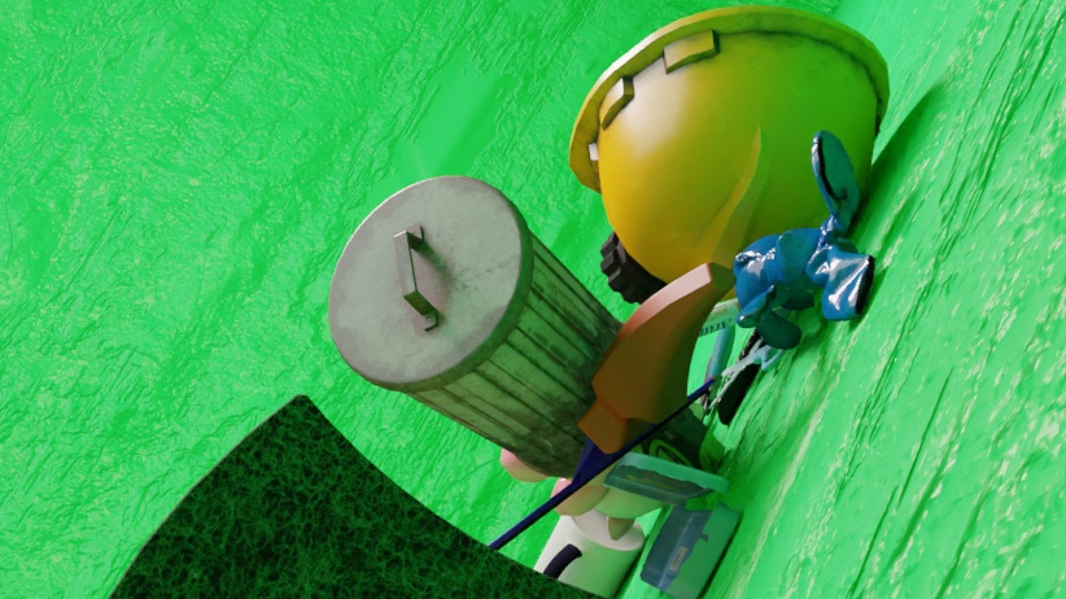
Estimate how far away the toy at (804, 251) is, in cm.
69.4
